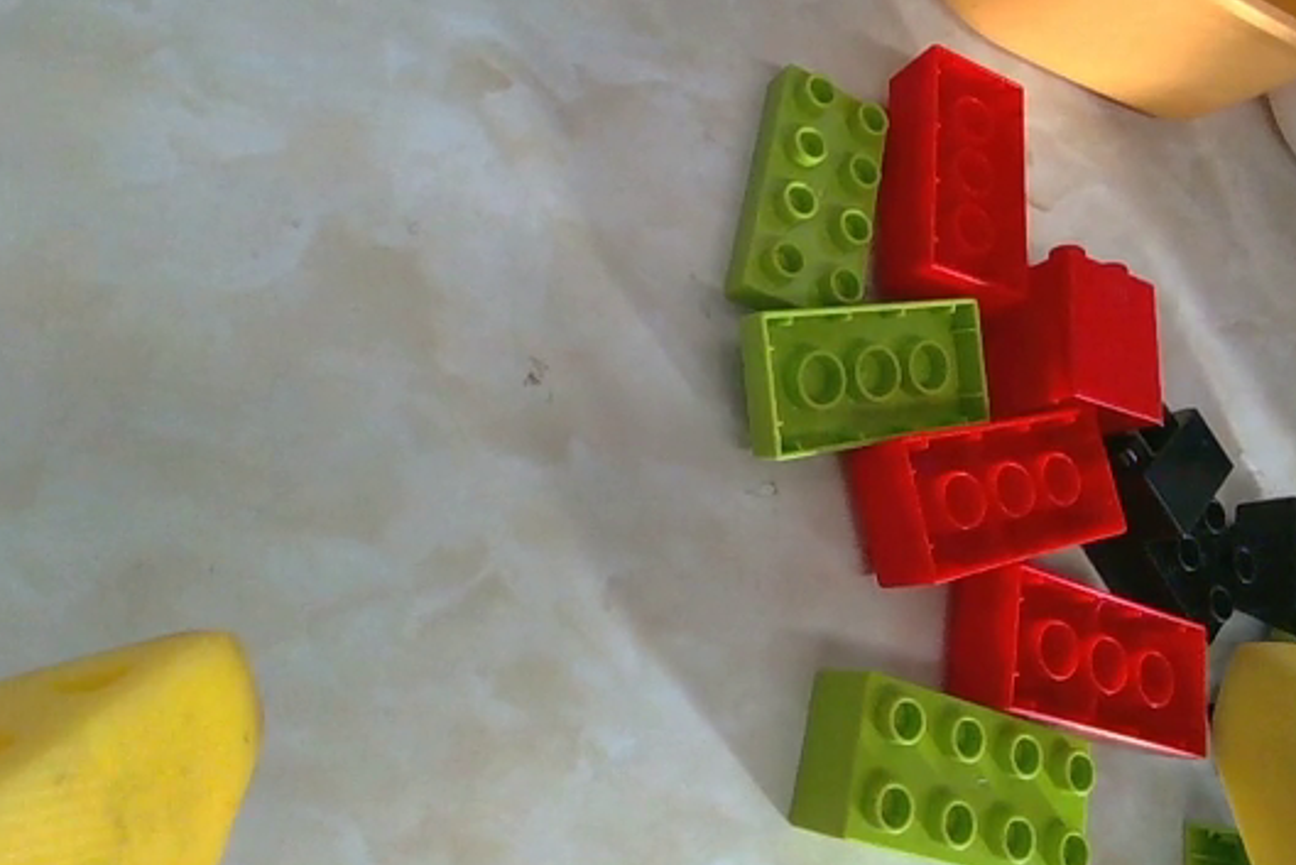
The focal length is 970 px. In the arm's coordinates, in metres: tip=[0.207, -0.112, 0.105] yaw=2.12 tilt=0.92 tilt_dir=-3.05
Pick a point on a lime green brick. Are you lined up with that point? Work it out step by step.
Lime green brick: at (941, 782)
Spot straight below the gripper: (464, 681)
Error right in the picture ≈ 0.093 m
Error up in the picture ≈ -0.018 m
Picture right, in the arm's axes = (cos(yaw), sin(yaw)) = (cos(2.12), sin(2.12)) = (-0.522, 0.853)
Picture up, in the arm's axes = (-sin(yaw), cos(yaw)) = (-0.853, -0.522)
Move = error right * picture right + error up * picture up = 0.093 * (-0.522, 0.853) + (-0.018) * (-0.853, -0.522) = (-0.033, 0.089) m
Target = tip + move = (0.207, -0.112) + (-0.033, 0.089) = (0.174, -0.023) m
Length of the move = sqrt((-0.033)^2 + 0.089^2) = 0.095 m
Lined up (within 0.02 m)? 0.095 >= 0.02, so no
